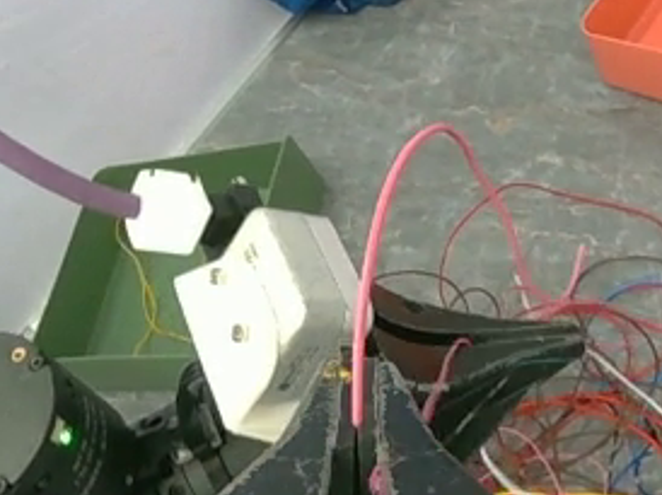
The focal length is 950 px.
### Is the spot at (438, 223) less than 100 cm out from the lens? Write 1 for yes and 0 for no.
1

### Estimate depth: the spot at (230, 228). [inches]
10.4 in

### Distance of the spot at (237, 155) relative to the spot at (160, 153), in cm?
20.7 cm

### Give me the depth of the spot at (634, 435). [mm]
551 mm

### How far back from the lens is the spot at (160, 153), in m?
0.946 m

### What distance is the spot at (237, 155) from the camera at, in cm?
76.3 cm

